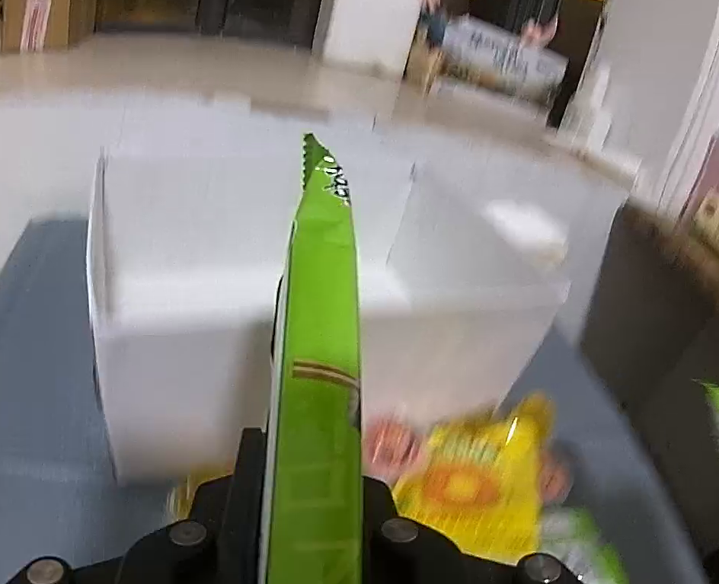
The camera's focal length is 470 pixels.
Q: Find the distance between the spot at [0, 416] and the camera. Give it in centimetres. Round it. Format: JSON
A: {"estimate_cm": 22}
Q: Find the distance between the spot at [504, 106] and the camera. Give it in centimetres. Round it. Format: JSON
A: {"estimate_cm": 87}
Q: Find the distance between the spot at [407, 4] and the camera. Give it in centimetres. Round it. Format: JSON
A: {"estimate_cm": 75}
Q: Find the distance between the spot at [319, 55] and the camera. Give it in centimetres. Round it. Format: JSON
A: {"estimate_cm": 81}
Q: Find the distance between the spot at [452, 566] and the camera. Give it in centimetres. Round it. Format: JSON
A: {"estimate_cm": 6}
